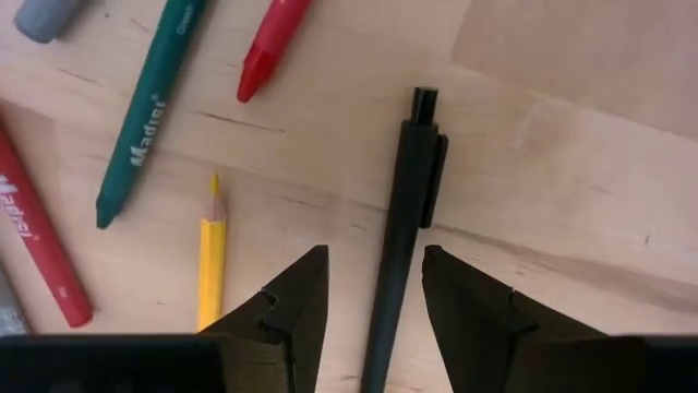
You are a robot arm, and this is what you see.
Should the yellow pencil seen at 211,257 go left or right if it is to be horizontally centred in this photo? Right.
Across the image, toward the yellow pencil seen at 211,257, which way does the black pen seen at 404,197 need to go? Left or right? Left.
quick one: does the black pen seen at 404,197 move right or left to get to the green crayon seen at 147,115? Left.
